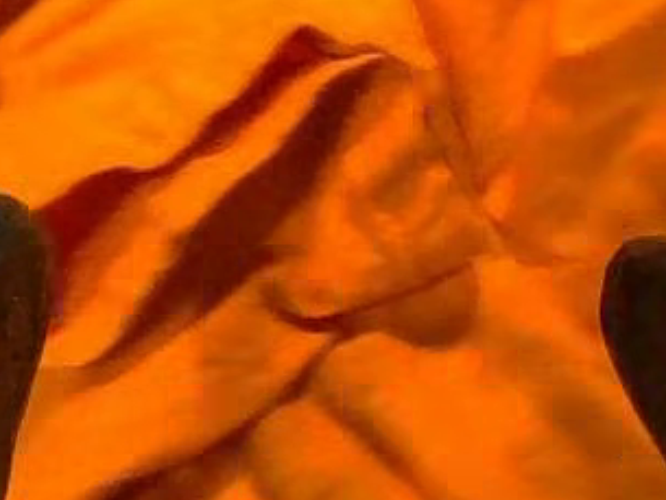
Operator: How much distance separates the camera from the point at 64,424?
[A] 0.078 m
[B] 0.167 m
Robot: [B]
Operator: How much distance separates the camera from the point at 516,217?
[A] 0.087 m
[B] 0.212 m
[C] 0.136 m
[D] 0.330 m
Robot: [B]
Operator: How much distance separates the camera from the point at 29,365?
[A] 0.201 m
[B] 0.095 m
[C] 0.138 m
[D] 0.066 m
Robot: [B]
Operator: How much distance separates the camera from the point at 145,374?
[A] 0.116 m
[B] 0.079 m
[C] 0.172 m
Robot: [C]
Operator: How much distance separates the camera from the point at 167,453?
[A] 0.170 m
[B] 0.073 m
[C] 0.111 m
Robot: [A]
Operator: How much distance separates the camera from the point at 357,330?
[A] 0.196 m
[B] 0.350 m
Robot: [A]
Operator: Next, the distance between the point at 315,84 and the point at 145,374.
[A] 0.067 m
[B] 0.114 m
Robot: [A]
